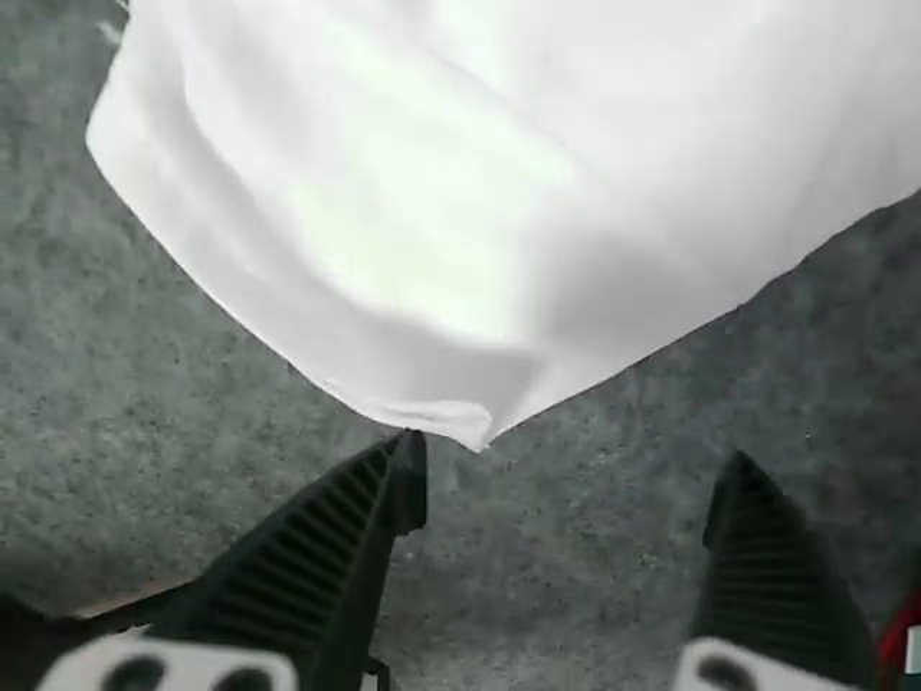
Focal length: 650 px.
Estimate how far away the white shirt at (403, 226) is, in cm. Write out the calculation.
True size ≈ 16.7 cm
Endpoints: (144, 226), (851, 226)
Size in the image = 851 − 144 = 707 px
Depth = focal length × true size / size in the image = 650 × 16.7 / 707 = 15.4 cm
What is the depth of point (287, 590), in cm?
8.7
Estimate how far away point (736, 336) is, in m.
0.17
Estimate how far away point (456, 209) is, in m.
0.15
